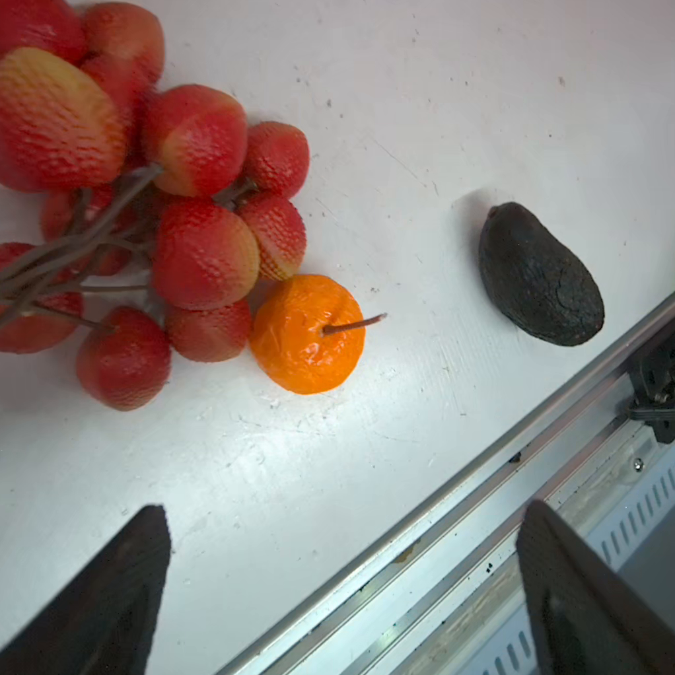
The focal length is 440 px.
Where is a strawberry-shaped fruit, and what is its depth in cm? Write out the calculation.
Location: (123, 358)
Edge pixels: (91, 333), (161, 388)
Apparent span = sqrt((161 - 91)^2 + (388 - 333)^2) = 89 px
Actual span ≈ 3.3 cm
Depth = focal length * actual span / apparent span = 440 * 3.3 / 89 = 16.3 cm
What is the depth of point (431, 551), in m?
0.263
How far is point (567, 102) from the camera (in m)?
0.334
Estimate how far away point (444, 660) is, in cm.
25.9
